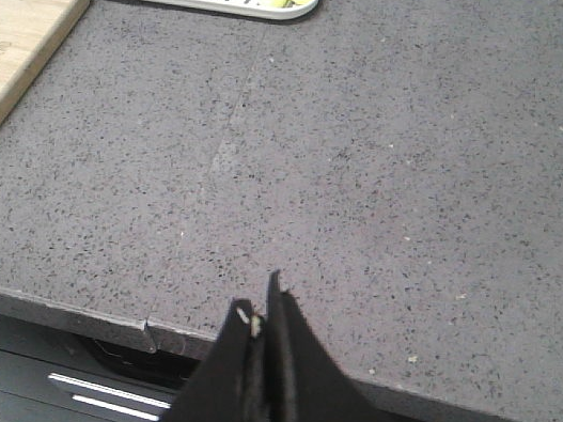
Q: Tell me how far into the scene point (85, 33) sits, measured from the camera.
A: ~423 millimeters
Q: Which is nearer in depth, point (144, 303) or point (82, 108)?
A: point (144, 303)
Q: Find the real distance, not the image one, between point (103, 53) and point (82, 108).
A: ~62 millimeters
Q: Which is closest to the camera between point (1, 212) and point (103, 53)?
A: point (1, 212)
